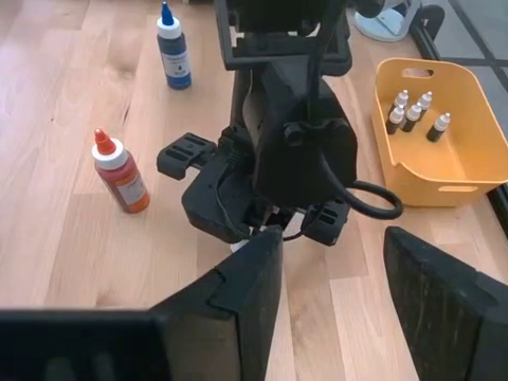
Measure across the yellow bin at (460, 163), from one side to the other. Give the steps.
Physical span ≈ 15.0 cm
Opposite edges: (377, 142), (494, 117)
Span in pixels = √((494 - 377)² + (142 - 117)²) = 120 px
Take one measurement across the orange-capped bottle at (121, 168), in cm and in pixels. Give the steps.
Physical span ≈ 3.3 cm
Opposite edges: (104, 180), (133, 160)
Span in pixels = √((133 - 104)² + (180 - 160)²) = 35 px
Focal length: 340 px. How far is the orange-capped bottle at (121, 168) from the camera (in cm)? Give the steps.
Depth = focal length · physical span / span in pixels = 340 · 3.3 / 35 = 32.1 cm
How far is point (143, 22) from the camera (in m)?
0.565
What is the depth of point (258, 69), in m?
0.211
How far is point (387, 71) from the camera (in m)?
0.477
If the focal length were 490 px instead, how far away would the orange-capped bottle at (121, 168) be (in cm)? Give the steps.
Depth = focal length · physical span / span in pixels = 490 · 3.3 / 35 = 46.2 cm
